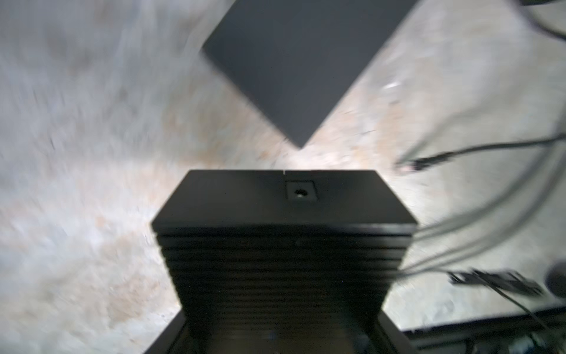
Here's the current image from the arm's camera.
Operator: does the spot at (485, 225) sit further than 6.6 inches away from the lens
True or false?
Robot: True.
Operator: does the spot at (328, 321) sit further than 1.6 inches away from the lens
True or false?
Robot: True.
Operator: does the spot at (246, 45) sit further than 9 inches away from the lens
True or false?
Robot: False.
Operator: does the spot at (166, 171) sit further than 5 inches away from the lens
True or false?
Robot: True.
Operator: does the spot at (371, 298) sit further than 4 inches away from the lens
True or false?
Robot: False.
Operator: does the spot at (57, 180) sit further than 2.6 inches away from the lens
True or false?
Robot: True.
